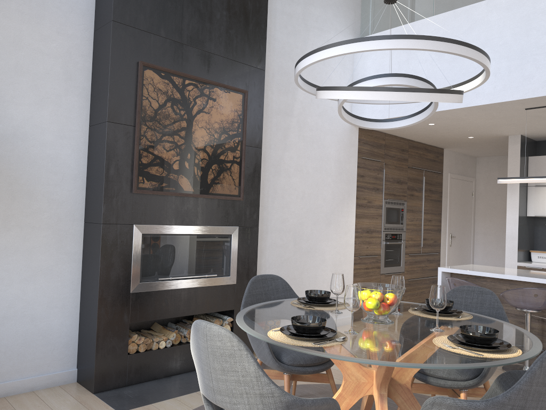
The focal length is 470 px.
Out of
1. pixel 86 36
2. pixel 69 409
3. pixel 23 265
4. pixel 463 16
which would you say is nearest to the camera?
pixel 69 409

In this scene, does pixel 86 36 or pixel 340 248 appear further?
pixel 340 248

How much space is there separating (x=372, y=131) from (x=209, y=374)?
4918 mm

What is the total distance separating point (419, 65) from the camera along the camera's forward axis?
5219 mm

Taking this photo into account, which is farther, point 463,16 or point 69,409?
point 463,16

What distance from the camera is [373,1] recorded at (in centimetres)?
584

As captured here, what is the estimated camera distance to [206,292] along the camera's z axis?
13.1 feet

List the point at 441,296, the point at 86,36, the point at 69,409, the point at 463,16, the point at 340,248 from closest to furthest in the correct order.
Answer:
the point at 441,296 → the point at 69,409 → the point at 86,36 → the point at 463,16 → the point at 340,248

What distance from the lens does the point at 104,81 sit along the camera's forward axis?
3461 millimetres

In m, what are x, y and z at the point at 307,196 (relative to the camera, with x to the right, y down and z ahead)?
(0.39, -0.09, 5.33)

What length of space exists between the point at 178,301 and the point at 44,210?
123cm

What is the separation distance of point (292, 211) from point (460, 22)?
2627 mm

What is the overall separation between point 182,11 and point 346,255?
3395 millimetres

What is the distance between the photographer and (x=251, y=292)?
10.5 ft

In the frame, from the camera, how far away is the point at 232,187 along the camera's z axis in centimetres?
417

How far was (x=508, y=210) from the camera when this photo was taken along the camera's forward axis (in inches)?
244

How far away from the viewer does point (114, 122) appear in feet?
11.3

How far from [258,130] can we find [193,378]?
7.29 feet

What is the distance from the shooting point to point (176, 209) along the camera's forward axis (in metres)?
3.79

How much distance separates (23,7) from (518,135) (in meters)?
5.71

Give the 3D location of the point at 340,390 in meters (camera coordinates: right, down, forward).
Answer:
(0.35, 0.97, 2.47)

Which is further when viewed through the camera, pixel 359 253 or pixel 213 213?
pixel 359 253

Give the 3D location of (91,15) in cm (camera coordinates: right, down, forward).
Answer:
(-139, -146, 363)
